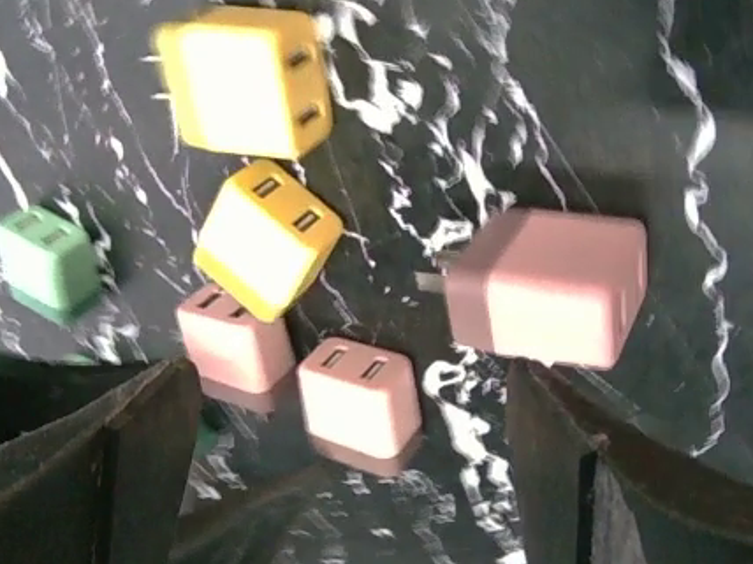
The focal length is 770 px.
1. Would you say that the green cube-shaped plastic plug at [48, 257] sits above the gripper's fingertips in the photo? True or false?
True.
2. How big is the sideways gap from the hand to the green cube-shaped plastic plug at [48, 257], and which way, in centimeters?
14.5 cm to the left.
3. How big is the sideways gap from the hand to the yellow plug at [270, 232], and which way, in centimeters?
3.1 cm to the left.
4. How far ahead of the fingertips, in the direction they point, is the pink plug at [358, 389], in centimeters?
It's 6.9 cm.
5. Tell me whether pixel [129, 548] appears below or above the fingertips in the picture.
Pixel [129, 548] appears below the fingertips in the picture.
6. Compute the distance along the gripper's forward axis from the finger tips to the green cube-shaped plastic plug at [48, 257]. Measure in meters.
0.150 m along the approach axis.
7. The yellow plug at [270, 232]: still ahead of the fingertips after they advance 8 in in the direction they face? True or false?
false
